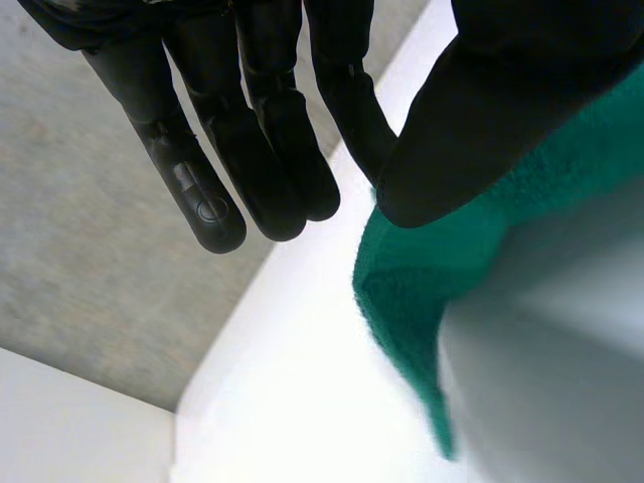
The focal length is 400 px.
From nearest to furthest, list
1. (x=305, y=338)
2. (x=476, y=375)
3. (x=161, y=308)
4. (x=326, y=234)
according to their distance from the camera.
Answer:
1. (x=476, y=375)
2. (x=305, y=338)
3. (x=326, y=234)
4. (x=161, y=308)

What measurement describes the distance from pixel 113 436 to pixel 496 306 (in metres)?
0.57

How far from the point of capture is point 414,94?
0.56 meters

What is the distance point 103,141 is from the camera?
0.62 meters

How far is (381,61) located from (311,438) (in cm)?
67.7

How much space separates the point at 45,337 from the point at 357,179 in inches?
22.02

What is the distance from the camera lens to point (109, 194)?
63.2 cm

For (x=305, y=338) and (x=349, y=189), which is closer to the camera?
(x=305, y=338)

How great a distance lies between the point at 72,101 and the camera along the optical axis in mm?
595

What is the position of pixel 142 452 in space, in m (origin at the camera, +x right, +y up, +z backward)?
(-0.262, -0.302, -0.569)

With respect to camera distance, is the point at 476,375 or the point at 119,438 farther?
the point at 119,438

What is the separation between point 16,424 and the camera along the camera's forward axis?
49.8cm

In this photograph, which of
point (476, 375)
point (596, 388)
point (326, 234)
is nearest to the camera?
point (596, 388)

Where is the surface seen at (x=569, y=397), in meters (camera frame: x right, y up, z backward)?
(0.119, -0.074, -0.189)

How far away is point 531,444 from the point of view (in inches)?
7.54

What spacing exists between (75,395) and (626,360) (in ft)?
2.28

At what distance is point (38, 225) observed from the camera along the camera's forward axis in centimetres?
60.6

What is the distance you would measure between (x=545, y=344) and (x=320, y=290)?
0.28 meters

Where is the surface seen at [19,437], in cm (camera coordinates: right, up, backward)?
(-37.5, -23.8, -48.5)

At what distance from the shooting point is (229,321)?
0.72 meters

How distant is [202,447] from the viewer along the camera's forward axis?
0.52 m

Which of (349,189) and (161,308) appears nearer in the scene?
(349,189)

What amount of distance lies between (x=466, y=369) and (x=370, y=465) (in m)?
0.10
